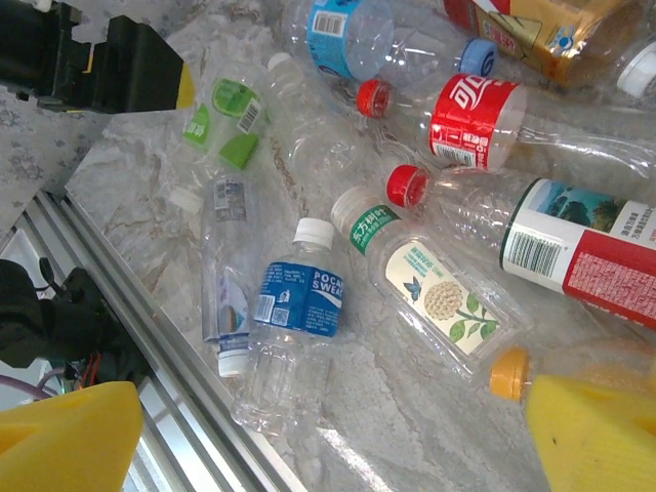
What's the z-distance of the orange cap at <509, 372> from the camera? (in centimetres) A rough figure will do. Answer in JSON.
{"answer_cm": 22}

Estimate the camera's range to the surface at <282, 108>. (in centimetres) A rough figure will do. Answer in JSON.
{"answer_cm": 43}

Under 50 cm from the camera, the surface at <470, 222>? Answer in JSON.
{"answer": true}

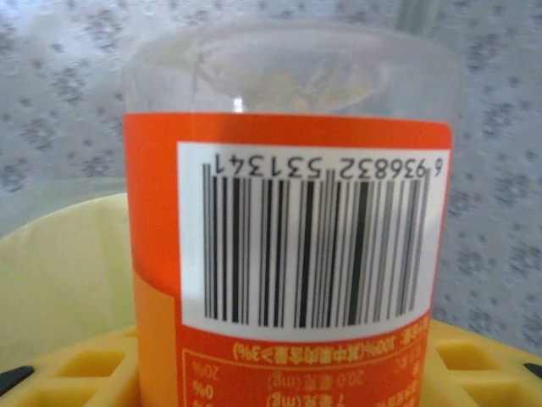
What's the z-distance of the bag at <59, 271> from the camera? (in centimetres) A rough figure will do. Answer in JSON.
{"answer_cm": 33}

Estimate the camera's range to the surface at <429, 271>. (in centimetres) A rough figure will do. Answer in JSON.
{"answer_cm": 6}

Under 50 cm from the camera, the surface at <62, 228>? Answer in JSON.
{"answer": true}

